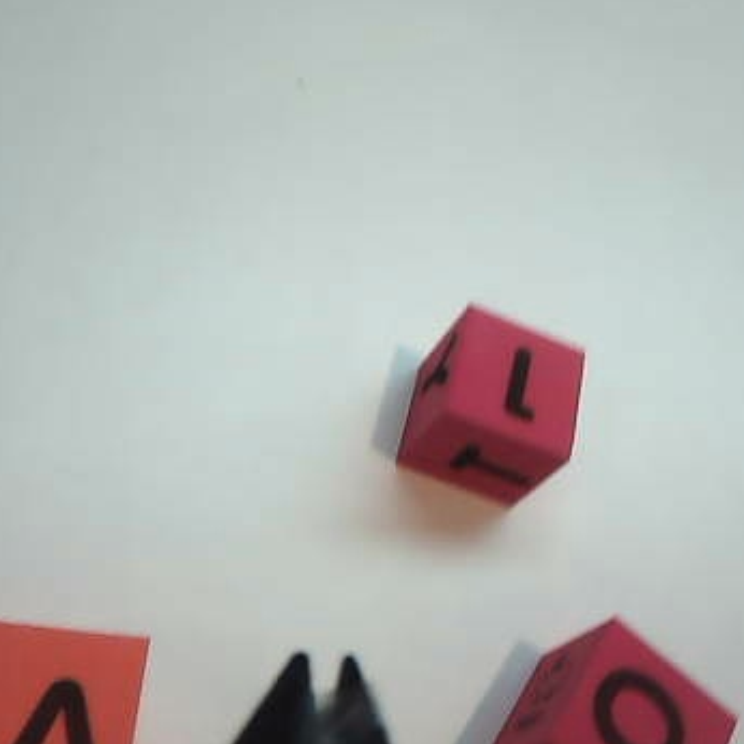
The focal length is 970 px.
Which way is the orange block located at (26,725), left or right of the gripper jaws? Left
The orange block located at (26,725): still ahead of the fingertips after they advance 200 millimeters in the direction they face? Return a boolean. False
